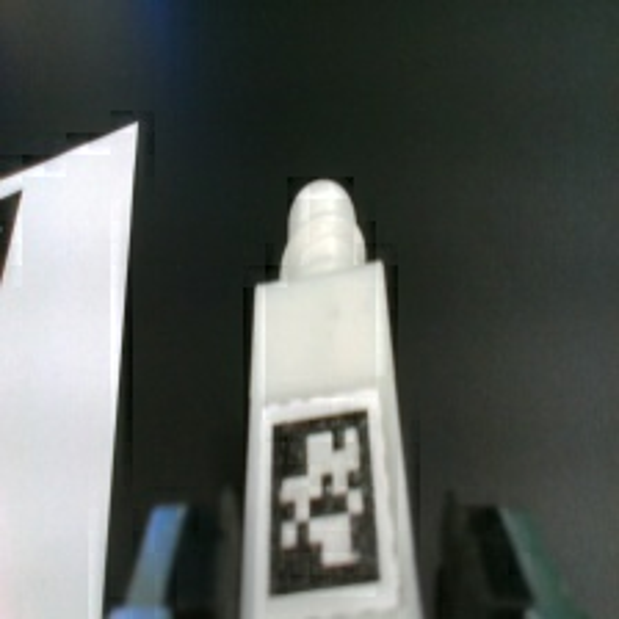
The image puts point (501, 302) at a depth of 12.9 centimetres.
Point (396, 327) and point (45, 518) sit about 10.5 centimetres from each other.
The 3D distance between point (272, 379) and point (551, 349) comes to 8.0 centimetres.
